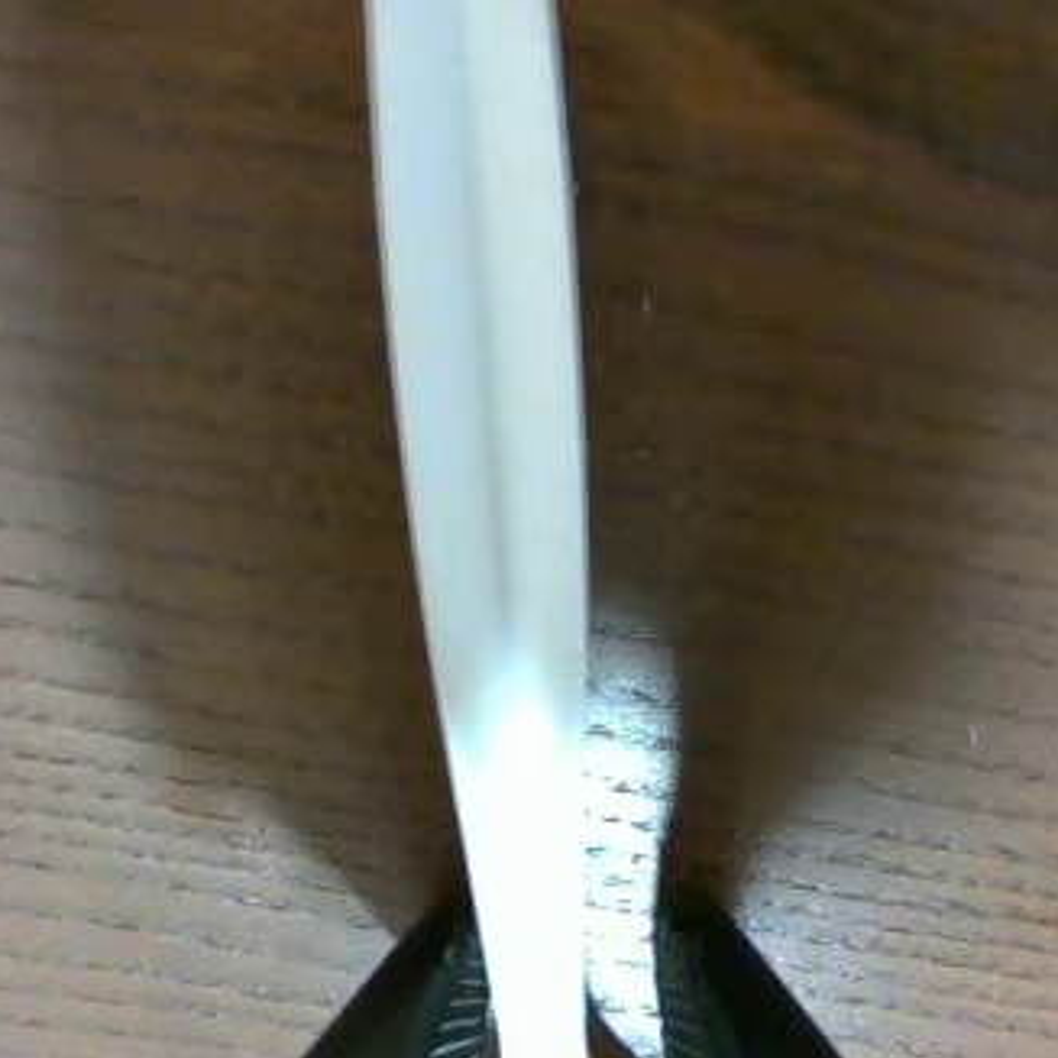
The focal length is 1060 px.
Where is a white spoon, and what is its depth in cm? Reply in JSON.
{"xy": [470, 147], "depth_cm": 6.2}
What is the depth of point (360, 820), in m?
0.089
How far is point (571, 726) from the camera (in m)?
0.081
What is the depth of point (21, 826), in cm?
8.9
